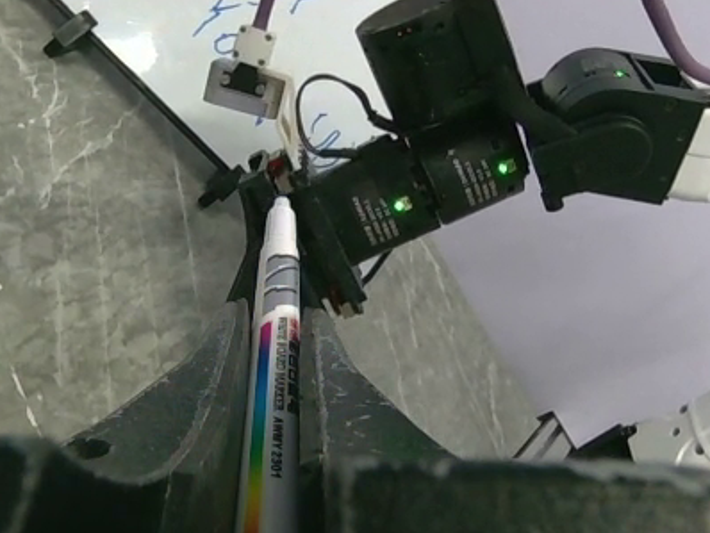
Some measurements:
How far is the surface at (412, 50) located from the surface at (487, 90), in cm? 4.3
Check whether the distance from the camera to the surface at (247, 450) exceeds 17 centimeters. no
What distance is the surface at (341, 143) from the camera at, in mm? 568
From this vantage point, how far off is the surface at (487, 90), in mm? 347
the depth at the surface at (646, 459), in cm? 50.9
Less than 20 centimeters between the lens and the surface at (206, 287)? no
